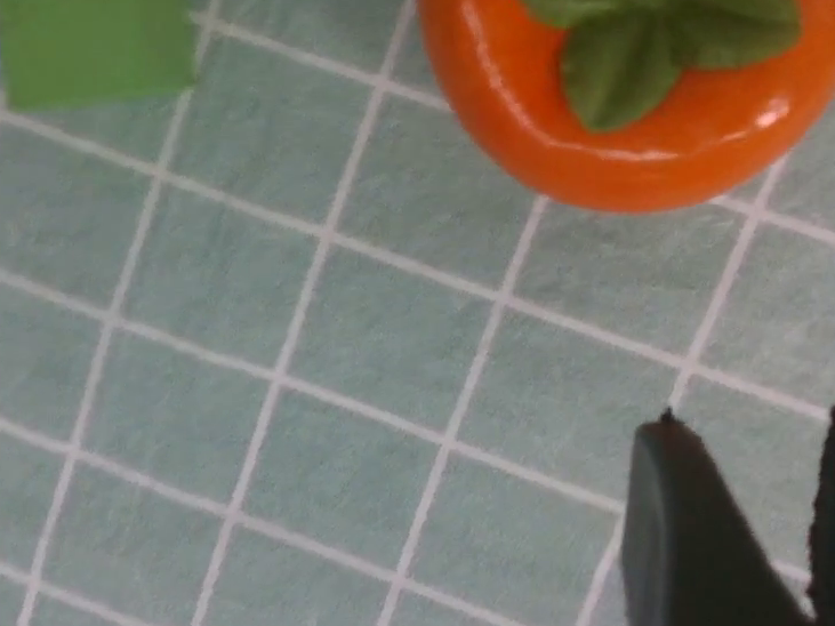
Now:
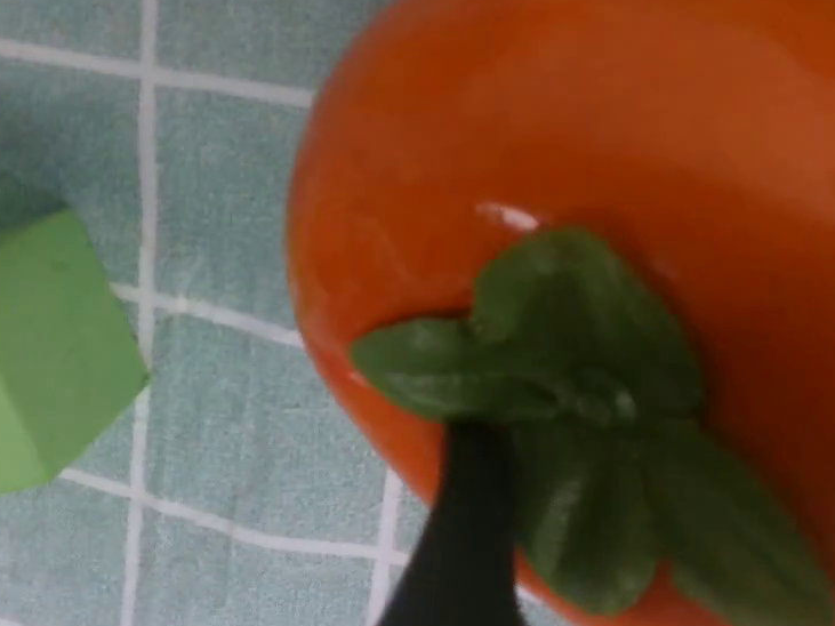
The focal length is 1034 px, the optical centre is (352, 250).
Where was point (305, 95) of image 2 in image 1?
out of view
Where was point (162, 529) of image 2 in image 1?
[174, 200]
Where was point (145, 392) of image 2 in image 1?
[189, 92]
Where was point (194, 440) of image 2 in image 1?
[220, 131]
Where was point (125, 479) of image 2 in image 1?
[153, 160]
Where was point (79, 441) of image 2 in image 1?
[164, 78]
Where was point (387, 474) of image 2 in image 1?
[351, 169]
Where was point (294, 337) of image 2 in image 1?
[310, 59]
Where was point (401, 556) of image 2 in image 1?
[348, 233]
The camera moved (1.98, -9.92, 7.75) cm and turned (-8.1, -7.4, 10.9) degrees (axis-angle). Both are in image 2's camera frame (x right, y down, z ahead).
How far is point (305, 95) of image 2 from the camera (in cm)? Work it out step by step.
Same point in image 1: out of view, so can't triangulate
Depth by eye ≈ 16.0 cm
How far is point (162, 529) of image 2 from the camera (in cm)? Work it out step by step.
Same point in image 1: (174, 200)
Lens distortion: small
Without the rotation = (174, 200) rotated by (8.1, 7.4, -10.9) degrees = (287, 76)
Disparity in y = 76 - 529 = -453 px
Pixels from centre = 76 - 250 = -174 px
Depth = (focal length * move down - pixels from centre * move ahead) / disparity = (1034 * (-9.92) - (-174) * 7.75) / (-453) = (-10257.28 - (-1348.5)) / (-453) = -8908.78 / (-453) = 19.7 cm
